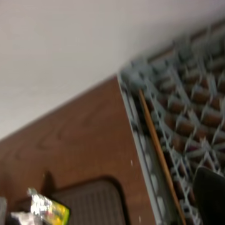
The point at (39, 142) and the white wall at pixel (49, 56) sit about 12.4 inches from each other.
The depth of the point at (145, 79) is 20.1 inches.
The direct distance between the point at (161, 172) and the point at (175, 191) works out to 1.7 inches.
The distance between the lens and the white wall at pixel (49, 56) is 19.3 inches.
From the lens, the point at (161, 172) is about 16.7 inches away.
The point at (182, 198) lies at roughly 15.9 inches from the camera.
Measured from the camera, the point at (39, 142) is 26.4 inches away.
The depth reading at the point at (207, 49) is 18.2 inches.
